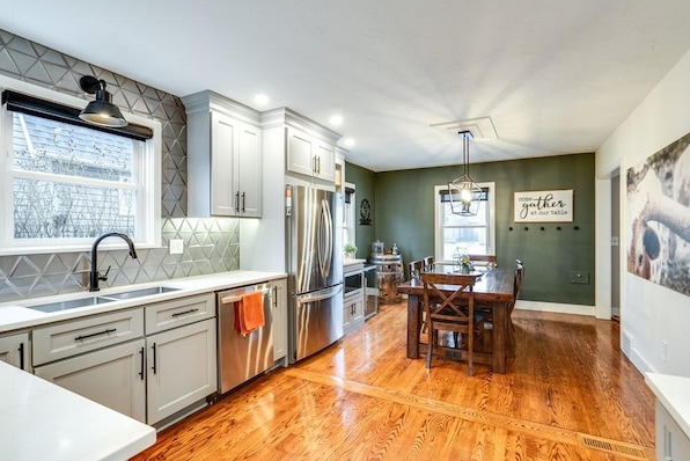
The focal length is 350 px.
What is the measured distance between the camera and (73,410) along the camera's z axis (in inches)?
30.7

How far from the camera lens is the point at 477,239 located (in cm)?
594

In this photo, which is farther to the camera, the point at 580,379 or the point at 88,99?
the point at 580,379

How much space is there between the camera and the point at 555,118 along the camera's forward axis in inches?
142

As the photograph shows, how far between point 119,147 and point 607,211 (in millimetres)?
5870

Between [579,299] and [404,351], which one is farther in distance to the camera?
[579,299]

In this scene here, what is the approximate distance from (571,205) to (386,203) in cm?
301

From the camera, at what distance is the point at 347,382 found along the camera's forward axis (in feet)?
9.58

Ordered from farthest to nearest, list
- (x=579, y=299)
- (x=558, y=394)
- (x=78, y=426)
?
(x=579, y=299), (x=558, y=394), (x=78, y=426)

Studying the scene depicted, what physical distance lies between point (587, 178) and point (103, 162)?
597 cm

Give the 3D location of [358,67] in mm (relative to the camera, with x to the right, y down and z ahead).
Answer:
(97, -1178, 2531)

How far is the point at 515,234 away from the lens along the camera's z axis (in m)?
5.60

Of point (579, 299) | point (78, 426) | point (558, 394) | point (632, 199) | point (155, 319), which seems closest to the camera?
point (78, 426)

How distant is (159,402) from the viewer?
2.18 meters

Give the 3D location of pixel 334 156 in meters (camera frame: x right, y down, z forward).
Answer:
(-0.13, -0.88, 4.18)

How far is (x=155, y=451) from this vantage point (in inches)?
80.0

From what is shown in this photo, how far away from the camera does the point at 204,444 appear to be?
2.09 meters

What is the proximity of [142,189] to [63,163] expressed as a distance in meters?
0.53

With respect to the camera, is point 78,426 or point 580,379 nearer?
point 78,426

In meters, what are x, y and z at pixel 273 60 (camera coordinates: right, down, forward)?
(-0.49, -1.17, 2.43)

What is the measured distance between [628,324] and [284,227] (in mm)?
3579

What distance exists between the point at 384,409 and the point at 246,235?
2.08 metres

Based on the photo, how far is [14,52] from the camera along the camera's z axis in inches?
83.2
